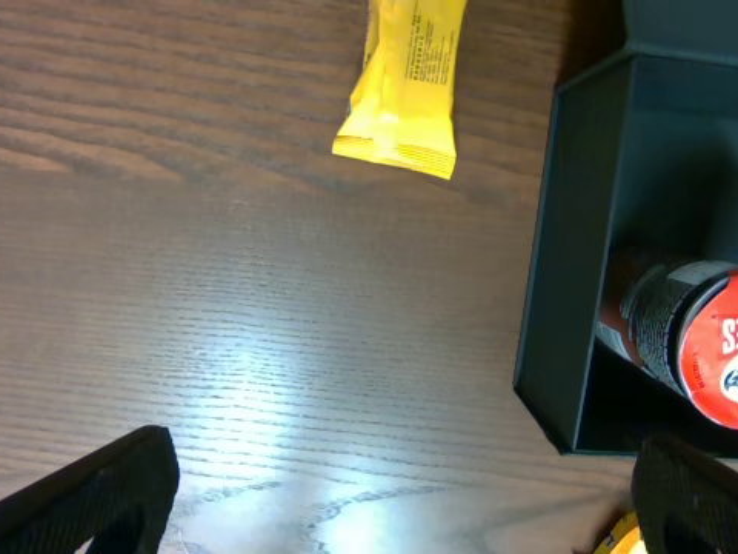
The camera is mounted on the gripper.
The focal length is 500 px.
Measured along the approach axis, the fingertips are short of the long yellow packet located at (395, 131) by 19.4 cm.
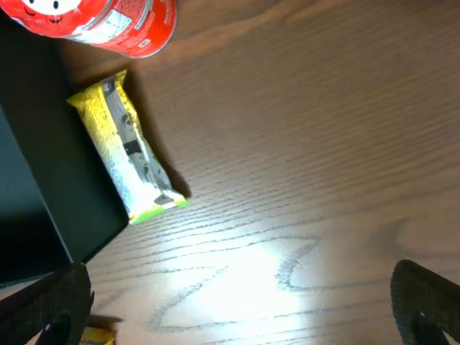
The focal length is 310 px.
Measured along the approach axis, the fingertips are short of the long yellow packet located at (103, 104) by 17.2 cm.
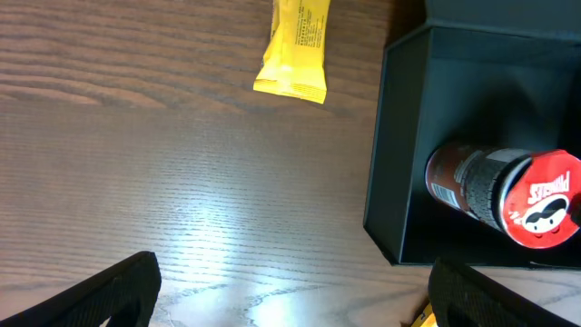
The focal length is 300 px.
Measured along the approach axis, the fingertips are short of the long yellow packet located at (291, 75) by 19.5 cm.
